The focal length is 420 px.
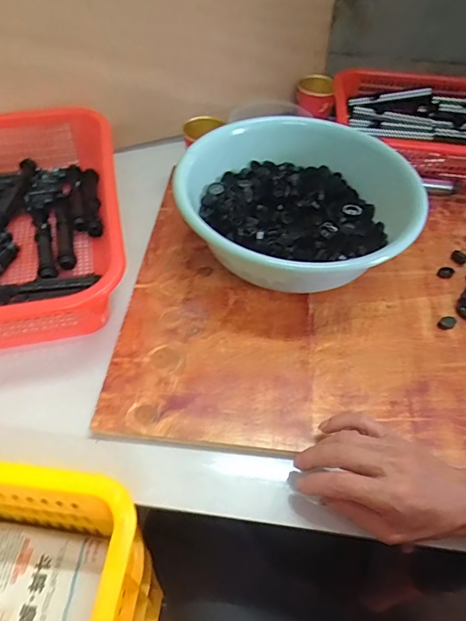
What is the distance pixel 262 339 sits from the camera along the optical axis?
1.623 ft

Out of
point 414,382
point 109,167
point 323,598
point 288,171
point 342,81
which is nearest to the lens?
point 414,382

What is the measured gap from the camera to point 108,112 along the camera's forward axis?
2.386ft

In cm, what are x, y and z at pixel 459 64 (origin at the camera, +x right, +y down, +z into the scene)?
(41.4, -45.0, 77.5)

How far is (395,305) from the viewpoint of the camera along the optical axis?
53.0 centimetres

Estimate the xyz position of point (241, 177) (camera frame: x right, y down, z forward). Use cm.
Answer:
(1.2, -18.9, 60.2)

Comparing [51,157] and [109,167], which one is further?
[51,157]

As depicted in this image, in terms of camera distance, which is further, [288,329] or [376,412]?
[288,329]

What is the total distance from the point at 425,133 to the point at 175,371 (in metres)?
0.604

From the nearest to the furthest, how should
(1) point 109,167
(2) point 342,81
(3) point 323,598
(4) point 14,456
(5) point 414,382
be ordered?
(4) point 14,456 < (5) point 414,382 < (1) point 109,167 < (2) point 342,81 < (3) point 323,598

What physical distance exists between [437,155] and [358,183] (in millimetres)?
129

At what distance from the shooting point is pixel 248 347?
48.6 cm

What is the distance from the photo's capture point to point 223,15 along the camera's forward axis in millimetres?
718

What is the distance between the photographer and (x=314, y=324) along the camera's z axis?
511 millimetres

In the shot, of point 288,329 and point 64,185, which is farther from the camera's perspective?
point 64,185

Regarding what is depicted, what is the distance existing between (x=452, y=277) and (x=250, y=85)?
55.1 centimetres

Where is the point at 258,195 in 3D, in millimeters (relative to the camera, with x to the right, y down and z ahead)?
(35, -162, 594)

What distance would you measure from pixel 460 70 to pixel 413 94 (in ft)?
0.334

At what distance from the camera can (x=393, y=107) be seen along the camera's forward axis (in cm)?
77.6

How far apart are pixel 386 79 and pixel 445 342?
0.517 meters

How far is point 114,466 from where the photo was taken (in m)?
0.417

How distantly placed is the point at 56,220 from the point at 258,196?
0.285 metres

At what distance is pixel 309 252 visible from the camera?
54.0 centimetres
